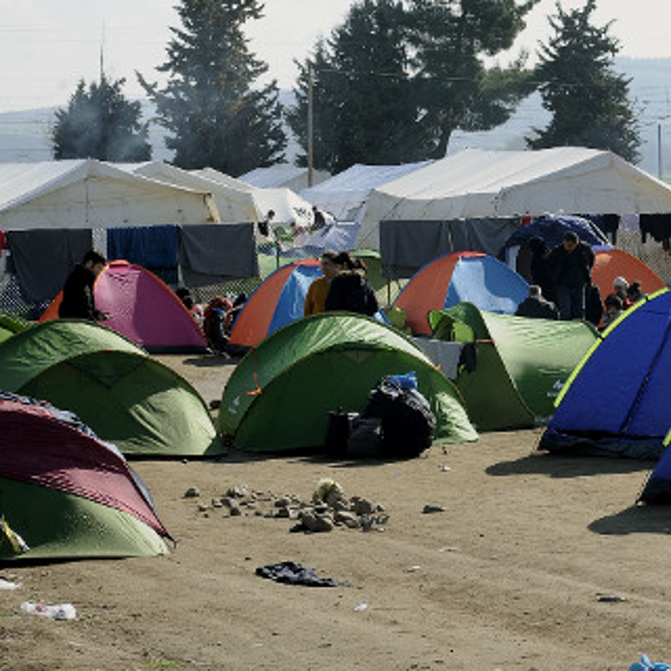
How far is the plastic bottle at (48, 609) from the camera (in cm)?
926.2
